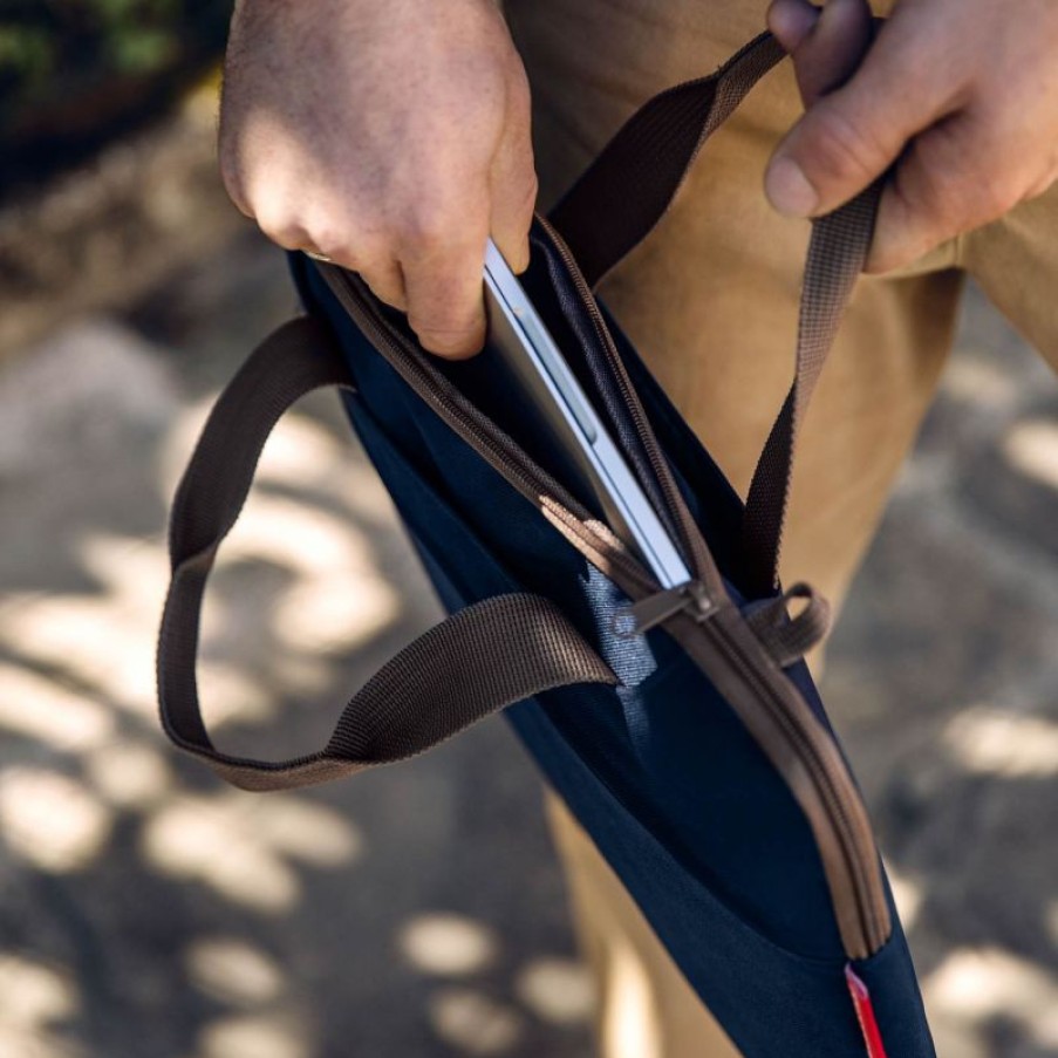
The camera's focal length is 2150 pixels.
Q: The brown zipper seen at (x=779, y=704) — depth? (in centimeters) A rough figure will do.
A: 65 centimeters
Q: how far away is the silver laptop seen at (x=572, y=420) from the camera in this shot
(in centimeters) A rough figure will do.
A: 69 centimeters
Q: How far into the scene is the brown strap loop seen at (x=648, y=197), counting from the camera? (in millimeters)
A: 764 millimeters
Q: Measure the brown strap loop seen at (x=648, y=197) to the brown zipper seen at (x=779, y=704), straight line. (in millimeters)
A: 207 millimeters
